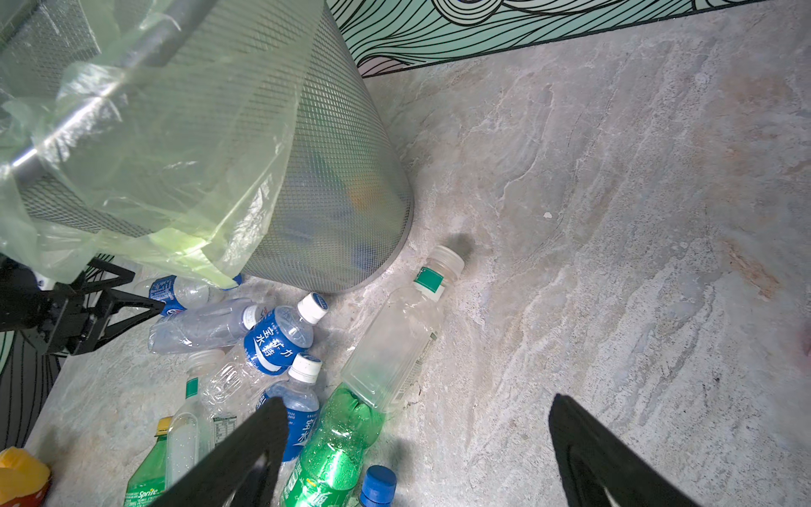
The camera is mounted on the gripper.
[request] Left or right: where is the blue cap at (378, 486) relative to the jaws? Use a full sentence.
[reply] For alignment with the blue cap at (378, 486), the direction of travel is left.
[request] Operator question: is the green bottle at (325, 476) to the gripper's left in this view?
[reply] yes
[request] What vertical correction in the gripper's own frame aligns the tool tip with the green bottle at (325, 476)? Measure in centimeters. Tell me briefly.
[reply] It's 19.6 centimeters down.
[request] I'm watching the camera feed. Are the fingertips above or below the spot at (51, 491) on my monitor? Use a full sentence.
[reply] The fingertips appear above the spot at (51, 491) in the picture.
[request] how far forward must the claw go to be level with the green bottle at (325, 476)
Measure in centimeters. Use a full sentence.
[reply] The axial distance from the jaws to the green bottle at (325, 476) is 8.1 centimeters.
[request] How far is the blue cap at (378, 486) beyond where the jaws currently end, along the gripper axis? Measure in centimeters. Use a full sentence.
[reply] The approach depth from the fingertips to the blue cap at (378, 486) is about 7.5 centimeters.
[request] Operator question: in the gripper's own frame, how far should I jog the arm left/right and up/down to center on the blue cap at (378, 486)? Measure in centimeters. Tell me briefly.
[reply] It's 3.2 centimeters left and 20.0 centimeters down.
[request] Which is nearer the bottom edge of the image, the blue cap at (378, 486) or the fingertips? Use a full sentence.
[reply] The blue cap at (378, 486) is closer to the bottom edge than the fingertips.
